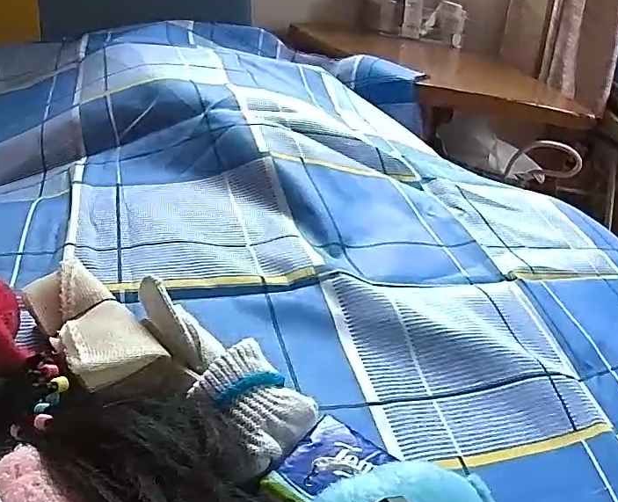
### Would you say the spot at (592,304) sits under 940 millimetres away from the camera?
yes

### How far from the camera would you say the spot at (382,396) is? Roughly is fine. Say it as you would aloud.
three hundred one millimetres

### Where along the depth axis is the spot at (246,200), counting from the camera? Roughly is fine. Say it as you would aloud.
four hundred fifty-five millimetres

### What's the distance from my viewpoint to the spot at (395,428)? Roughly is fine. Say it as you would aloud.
two hundred eighty-one millimetres

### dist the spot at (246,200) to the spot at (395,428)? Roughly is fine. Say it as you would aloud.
two hundred forty-three millimetres

